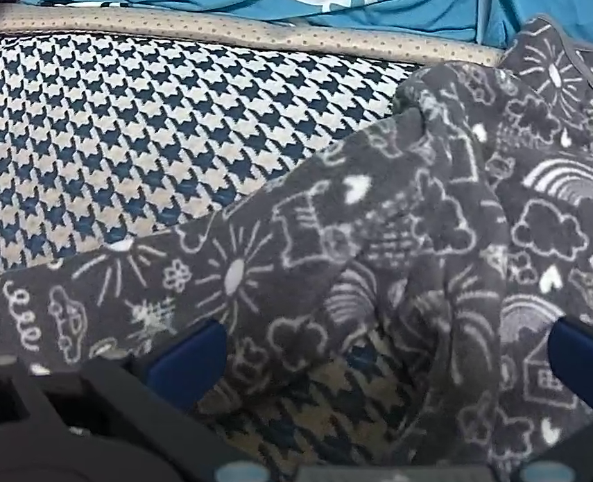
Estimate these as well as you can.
- From where this photo was taken, how far away is pixel (54, 360)?
- About 22.4 centimeters.
- How much farther into the scene does pixel (262, 32) lie than pixel (540, 298)?
- About 16.0 centimeters.
- How much distance separates the camera from pixel (272, 336)?
- About 19.0 centimeters.
- Of pixel (279, 297) and pixel (355, 88), which sits deeper in the scene?
- Pixel (355, 88).
- Please compute the straight-line distance between pixel (540, 298) and pixel (272, 336).
- About 12.2 centimeters.
- From pixel (126, 100), how far is pixel (279, 297)?
- About 22.0 centimeters.
- distance camera pixel (126, 100)
- About 34.0 centimeters.
- Straight-line distance, pixel (54, 360) to pixel (355, 88)?
- About 24.6 centimeters.
